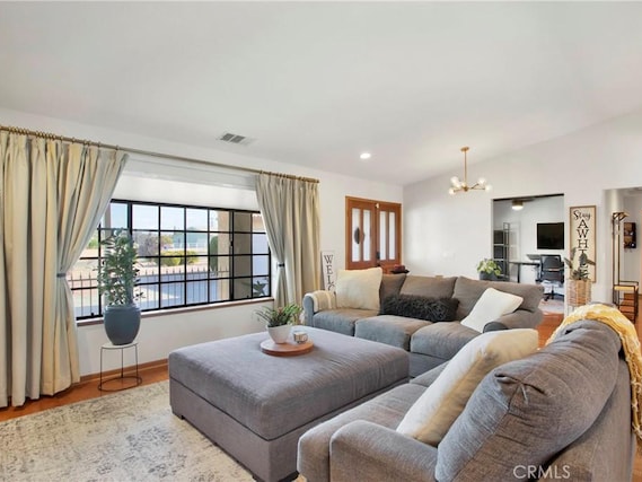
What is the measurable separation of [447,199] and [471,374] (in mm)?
6101

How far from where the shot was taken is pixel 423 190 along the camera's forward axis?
23.5 ft

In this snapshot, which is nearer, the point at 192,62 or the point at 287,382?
the point at 287,382

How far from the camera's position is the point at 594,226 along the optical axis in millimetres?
5489

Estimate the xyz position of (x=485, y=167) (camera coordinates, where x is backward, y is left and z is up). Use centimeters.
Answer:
(-651, -298, 133)

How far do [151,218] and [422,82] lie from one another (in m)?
3.26

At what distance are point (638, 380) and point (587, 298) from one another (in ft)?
15.4

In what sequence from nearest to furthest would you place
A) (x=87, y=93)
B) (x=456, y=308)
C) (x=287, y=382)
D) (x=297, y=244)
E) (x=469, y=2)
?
1. (x=287, y=382)
2. (x=469, y=2)
3. (x=87, y=93)
4. (x=456, y=308)
5. (x=297, y=244)

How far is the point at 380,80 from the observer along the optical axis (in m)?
3.40

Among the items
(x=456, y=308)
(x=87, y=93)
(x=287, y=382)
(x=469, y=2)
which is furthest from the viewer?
(x=456, y=308)

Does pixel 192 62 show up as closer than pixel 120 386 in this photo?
Yes

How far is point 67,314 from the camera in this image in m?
3.29

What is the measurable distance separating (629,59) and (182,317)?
541 cm

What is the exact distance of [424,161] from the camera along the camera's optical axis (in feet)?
19.9

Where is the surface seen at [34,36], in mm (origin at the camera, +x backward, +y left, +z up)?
(-2358, 1807, 1289)

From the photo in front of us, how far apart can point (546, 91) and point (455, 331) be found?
2.97m

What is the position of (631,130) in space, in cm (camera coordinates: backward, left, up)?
(-508, -444, 158)

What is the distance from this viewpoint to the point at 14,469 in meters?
2.14

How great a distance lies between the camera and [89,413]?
9.26 ft

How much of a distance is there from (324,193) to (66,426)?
4184mm

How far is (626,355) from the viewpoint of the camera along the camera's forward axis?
1.47 meters

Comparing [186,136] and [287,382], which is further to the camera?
[186,136]

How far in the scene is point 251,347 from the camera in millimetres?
2720
